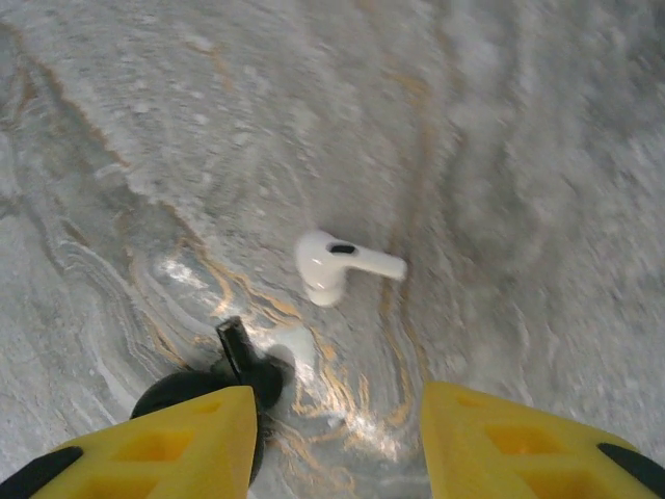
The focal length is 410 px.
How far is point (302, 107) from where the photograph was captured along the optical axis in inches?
4.85

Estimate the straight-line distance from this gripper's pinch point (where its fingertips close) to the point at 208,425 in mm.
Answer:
32

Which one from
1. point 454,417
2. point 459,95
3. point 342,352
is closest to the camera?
point 454,417

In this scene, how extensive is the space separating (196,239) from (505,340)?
0.105m

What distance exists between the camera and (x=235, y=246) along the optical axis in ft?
0.451

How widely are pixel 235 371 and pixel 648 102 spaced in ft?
0.474

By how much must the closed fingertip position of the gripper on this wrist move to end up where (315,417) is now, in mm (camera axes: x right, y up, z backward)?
(-8, -24, -49)

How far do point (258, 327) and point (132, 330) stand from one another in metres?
0.053

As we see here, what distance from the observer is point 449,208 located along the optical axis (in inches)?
4.66

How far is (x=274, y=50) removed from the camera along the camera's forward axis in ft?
0.400

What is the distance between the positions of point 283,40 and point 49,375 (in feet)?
0.541

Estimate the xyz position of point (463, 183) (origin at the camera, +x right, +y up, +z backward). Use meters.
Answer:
(0.037, 0.019, -0.116)

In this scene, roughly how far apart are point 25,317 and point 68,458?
138 millimetres

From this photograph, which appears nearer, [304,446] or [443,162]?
[443,162]

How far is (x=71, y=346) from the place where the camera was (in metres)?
0.165

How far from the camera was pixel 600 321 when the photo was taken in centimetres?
11.4

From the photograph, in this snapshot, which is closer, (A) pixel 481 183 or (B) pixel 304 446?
(A) pixel 481 183

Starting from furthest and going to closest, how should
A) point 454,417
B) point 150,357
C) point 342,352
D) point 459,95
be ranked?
point 150,357 → point 342,352 → point 459,95 → point 454,417

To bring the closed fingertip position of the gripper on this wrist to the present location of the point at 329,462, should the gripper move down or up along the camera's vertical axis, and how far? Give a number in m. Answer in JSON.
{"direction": "down", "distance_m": 0.041}

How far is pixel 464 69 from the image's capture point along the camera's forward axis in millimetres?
110

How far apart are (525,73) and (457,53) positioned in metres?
0.019

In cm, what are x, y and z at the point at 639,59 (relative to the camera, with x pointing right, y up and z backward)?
(7.6, 4.7, -10.0)

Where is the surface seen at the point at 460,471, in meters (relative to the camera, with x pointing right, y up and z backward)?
(0.021, -0.037, -0.067)

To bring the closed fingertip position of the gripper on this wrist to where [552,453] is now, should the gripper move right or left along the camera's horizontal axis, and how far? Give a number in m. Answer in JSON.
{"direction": "right", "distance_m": 0.032}

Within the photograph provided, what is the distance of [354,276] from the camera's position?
0.423ft

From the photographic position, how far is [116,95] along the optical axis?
5.42 inches

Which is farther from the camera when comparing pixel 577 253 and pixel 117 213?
pixel 117 213
